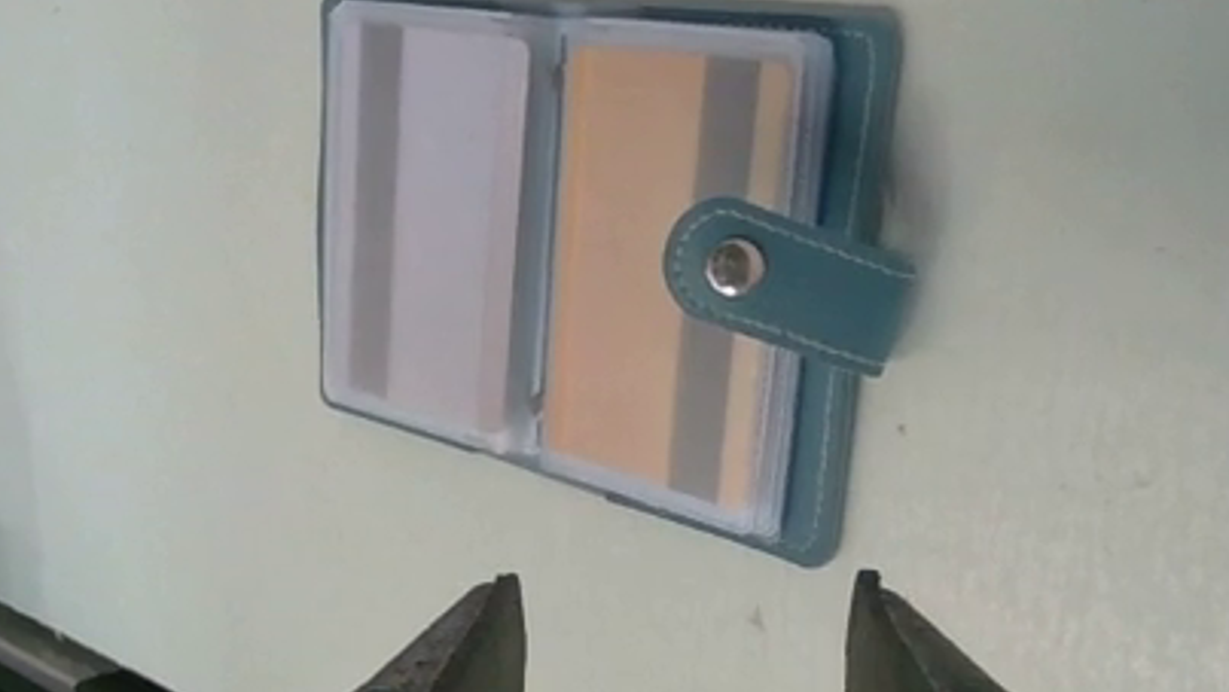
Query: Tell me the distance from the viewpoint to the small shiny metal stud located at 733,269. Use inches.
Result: 8.9 inches
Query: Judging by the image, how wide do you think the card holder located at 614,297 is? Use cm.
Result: 9.8 centimetres
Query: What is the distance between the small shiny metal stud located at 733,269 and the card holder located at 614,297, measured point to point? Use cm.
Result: 5.0 centimetres
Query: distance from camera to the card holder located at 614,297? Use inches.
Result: 10.6 inches
